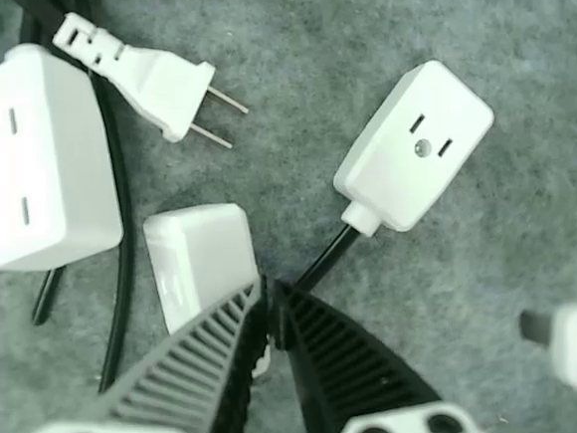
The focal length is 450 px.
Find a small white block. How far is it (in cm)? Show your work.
Position in the image: (198, 263)
Edge pixels: (154, 276), (252, 252)
Apparent span = sqrt((252 - 154)**2 + (276 - 252)**2) = 101 px
Physical span ~ 2.6 cm
Distance = focal length * physical span / apparent span = 450 * 2.6 / 101 = 11.6 cm
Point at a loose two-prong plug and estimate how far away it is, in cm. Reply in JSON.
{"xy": [150, 76], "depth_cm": 10.7}
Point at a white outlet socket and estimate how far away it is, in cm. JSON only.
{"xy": [417, 145], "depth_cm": 12.0}
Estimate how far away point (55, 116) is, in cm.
9.5
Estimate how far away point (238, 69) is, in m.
0.113
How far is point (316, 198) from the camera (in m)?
0.122
